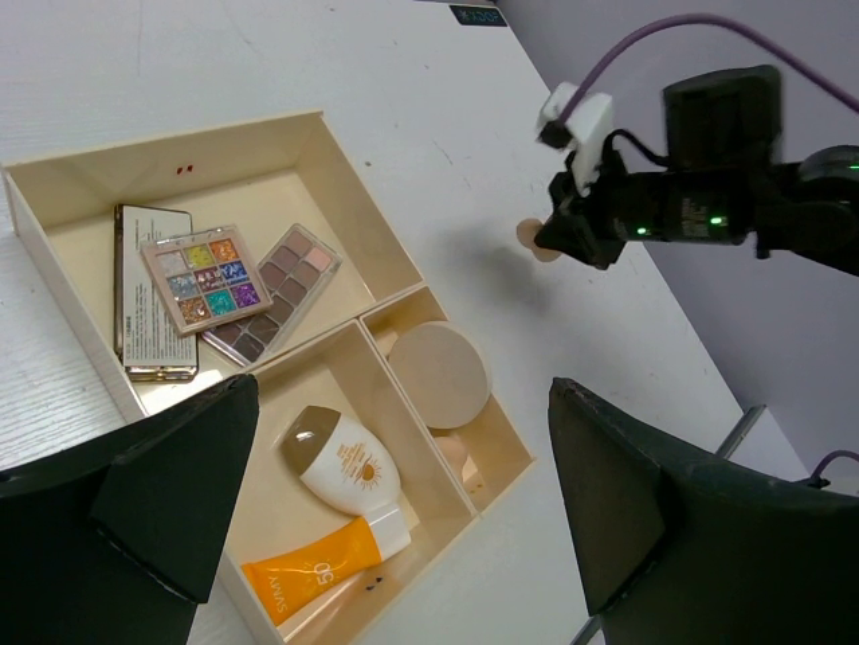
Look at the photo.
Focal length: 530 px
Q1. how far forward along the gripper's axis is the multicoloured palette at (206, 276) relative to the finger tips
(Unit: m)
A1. 0.187 m from the fingertips.

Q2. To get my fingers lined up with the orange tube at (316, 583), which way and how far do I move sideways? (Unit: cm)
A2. Roughly 6.2 cm to the left.

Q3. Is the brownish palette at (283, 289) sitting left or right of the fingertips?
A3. Going by the photo, left.

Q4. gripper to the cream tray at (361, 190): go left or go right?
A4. Left.

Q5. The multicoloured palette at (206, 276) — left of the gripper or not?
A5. Yep.

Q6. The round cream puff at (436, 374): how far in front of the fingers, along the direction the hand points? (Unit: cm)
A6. It's 15.5 cm.

